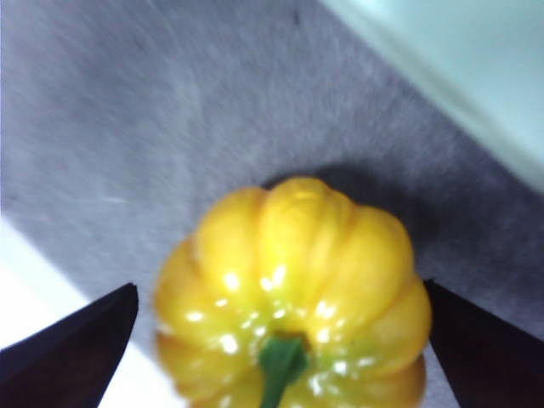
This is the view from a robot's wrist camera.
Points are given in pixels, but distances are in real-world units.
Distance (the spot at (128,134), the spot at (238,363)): 98 millimetres
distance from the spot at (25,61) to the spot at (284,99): 107 millimetres
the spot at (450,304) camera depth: 103 millimetres
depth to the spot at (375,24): 127 millimetres
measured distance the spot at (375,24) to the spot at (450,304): 91 millimetres
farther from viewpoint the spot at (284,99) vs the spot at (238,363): the spot at (284,99)
